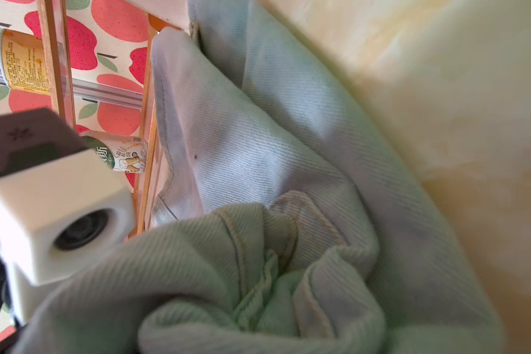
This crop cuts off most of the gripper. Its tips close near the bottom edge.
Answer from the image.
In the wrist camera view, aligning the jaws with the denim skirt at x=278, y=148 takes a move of 10 millimeters right and 66 millimeters up.
